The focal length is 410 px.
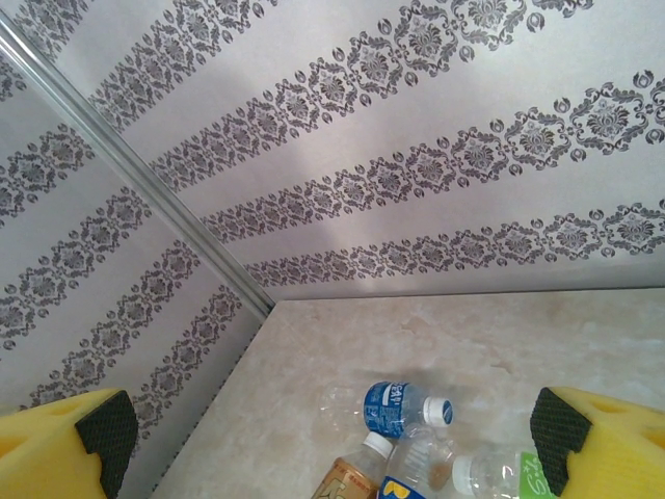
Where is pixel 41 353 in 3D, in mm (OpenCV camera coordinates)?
(-449, 154, 622)

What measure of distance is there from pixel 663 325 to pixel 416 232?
0.290 m

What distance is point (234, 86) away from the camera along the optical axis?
0.524 metres

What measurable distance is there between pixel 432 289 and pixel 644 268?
0.272 m

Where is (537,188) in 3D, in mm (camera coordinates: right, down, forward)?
(222, -71, 440)

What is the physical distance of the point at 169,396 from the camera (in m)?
0.759

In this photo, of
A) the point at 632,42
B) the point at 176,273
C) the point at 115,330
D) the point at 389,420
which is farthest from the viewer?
the point at 176,273

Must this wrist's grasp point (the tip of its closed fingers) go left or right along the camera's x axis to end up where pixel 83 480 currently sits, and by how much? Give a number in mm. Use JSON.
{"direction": "left", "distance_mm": 48}

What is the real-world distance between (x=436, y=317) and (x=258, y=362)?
35.4 centimetres

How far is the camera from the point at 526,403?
42.8cm

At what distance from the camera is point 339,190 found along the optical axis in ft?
1.892

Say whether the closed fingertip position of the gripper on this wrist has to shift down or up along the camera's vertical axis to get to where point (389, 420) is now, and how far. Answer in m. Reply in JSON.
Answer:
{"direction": "down", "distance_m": 0.146}

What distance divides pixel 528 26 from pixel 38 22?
663 millimetres

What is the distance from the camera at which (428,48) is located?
0.386 metres

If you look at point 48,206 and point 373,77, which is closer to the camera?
point 373,77

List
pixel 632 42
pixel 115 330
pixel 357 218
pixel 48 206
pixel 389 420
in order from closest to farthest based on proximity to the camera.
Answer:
pixel 632 42 < pixel 389 420 < pixel 357 218 < pixel 48 206 < pixel 115 330

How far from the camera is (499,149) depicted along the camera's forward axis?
42.7 centimetres

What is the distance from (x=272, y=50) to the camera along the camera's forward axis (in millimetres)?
461

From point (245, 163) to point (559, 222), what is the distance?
1.423 feet

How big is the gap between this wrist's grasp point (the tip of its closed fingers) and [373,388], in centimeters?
40.4

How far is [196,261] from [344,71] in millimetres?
525

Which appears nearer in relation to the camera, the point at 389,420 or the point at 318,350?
the point at 389,420

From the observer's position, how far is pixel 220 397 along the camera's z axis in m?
0.746

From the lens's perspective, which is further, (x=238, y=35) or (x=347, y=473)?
(x=238, y=35)

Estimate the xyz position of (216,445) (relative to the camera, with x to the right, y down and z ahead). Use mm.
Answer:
(-188, 310, 657)

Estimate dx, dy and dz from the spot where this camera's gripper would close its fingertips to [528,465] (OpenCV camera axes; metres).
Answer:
(0.160, 0.138, 0.238)

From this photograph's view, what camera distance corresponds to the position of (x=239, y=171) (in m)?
0.641
